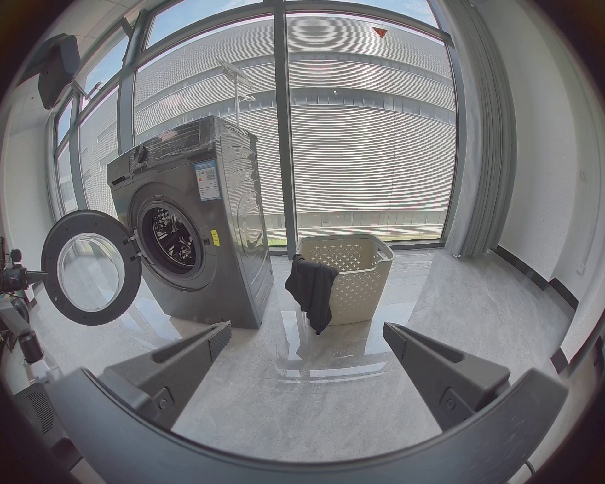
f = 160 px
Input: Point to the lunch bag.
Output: I can't find the lunch bag in this picture.
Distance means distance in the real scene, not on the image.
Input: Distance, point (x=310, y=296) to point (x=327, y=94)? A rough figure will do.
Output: 126 centimeters
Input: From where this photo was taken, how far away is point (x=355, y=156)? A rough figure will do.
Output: 107 centimeters
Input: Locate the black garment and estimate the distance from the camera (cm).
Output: (x=312, y=290), 55 centimeters
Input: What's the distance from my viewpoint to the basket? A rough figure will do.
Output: 57 centimeters
